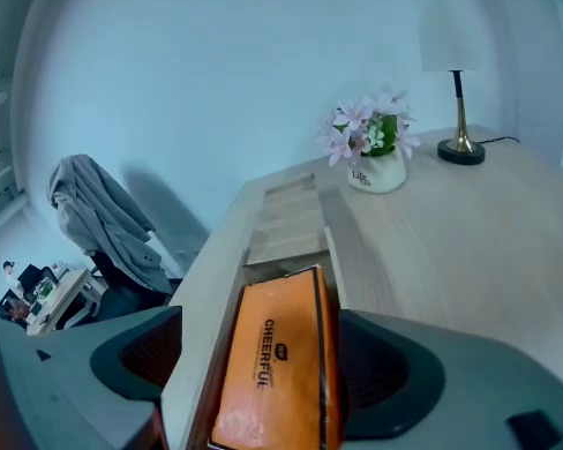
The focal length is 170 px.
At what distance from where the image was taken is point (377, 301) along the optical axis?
0.622 ft

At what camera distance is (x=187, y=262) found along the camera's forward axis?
1.20m

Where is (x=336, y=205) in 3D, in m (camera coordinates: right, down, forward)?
(0.118, -0.041, 0.368)

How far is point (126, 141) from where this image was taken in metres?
0.66

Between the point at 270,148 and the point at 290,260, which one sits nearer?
the point at 290,260

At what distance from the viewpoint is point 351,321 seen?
0.07 meters

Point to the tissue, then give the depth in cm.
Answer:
(275, 366), 10.4 cm

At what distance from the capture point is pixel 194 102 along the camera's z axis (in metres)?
0.55

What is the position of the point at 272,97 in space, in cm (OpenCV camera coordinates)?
(-2.1, -44.3, 52.6)

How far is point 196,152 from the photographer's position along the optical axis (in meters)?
0.68

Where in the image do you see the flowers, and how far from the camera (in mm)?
(369, 147), 265 mm

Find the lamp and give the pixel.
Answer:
(460,145)

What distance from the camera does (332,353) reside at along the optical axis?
0.10 metres

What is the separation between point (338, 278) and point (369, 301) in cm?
9.2

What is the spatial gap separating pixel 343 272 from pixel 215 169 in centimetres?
68.8

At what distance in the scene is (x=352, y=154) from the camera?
288mm

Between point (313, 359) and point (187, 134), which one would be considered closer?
point (313, 359)

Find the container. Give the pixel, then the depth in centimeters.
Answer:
(288, 227), 23.9 centimeters

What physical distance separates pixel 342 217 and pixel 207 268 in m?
0.30

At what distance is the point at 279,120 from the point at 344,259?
53.9 centimetres

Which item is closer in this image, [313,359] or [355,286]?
[313,359]
